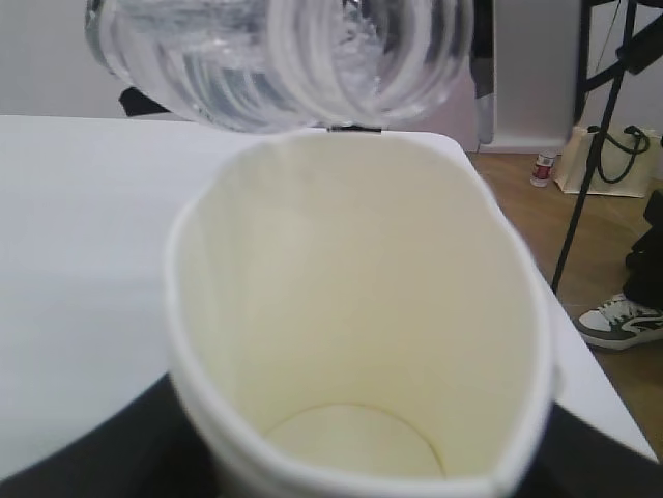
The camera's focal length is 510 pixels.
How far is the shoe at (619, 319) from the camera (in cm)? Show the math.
Physical size ≈ 11.5 cm
Edges: (613, 297), (627, 347)
Size in pixels = √((627 − 613)² + (347 − 297)²) = 52 px
Depth = focal length × physical size / size in pixels = 510 × 11.5 / 52 = 112.8 cm
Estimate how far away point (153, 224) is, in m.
0.35
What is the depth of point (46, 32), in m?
0.81
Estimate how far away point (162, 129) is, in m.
0.48
